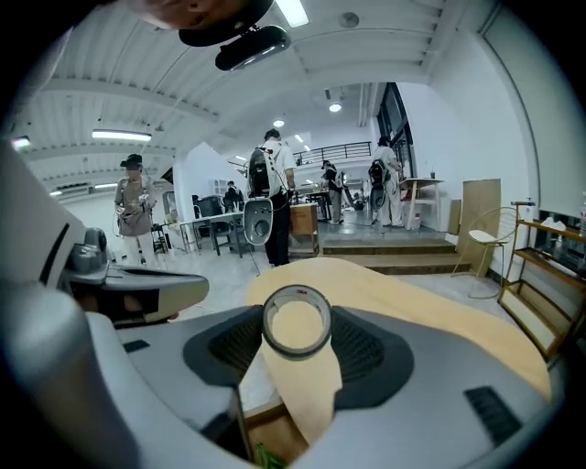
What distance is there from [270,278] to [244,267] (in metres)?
1.44

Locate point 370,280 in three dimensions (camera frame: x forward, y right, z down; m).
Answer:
(0.470, 0.280, 0.159)

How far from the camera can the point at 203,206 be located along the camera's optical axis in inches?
121.15

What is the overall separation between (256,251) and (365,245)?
6.127 feet

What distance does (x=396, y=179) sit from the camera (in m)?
1.90

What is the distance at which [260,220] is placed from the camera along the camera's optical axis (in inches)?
52.19

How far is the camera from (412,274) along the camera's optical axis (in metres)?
1.13

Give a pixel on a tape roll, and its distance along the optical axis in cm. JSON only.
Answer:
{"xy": [298, 321], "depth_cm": 33.9}

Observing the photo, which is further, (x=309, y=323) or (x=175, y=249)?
(x=175, y=249)

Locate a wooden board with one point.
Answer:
(481, 206)

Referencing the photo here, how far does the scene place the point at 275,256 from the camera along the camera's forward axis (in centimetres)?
161.0

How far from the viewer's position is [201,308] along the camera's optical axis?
101.7 centimetres

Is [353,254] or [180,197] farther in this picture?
[180,197]

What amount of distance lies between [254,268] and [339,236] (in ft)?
4.23

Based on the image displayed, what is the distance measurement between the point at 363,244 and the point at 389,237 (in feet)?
1.45

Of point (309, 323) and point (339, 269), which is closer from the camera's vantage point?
point (309, 323)

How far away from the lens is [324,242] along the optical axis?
1.94 meters

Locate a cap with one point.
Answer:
(133, 160)

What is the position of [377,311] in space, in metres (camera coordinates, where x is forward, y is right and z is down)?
(0.319, 0.224, 0.201)

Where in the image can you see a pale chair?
(484,243)

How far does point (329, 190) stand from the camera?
2.87m
